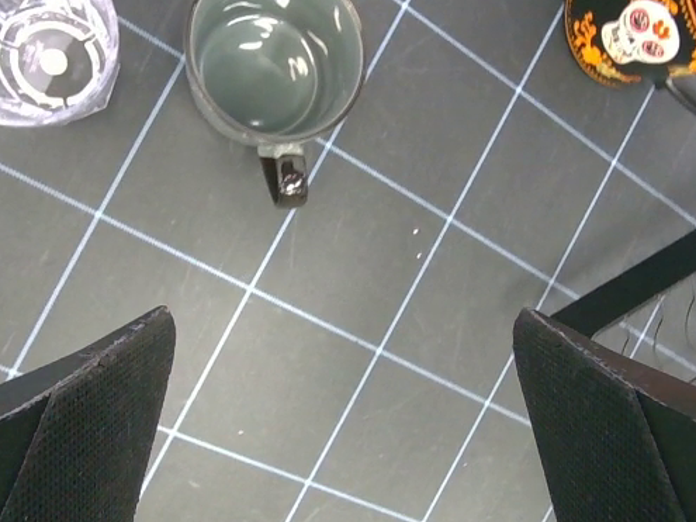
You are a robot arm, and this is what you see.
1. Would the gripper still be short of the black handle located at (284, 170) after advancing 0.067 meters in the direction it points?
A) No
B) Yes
B
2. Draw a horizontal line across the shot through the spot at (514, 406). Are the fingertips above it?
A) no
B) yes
B
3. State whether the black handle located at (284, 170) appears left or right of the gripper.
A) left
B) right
A
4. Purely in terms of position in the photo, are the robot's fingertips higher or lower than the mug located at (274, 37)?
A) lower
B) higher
A
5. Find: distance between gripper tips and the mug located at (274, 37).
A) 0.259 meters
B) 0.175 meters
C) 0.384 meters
A
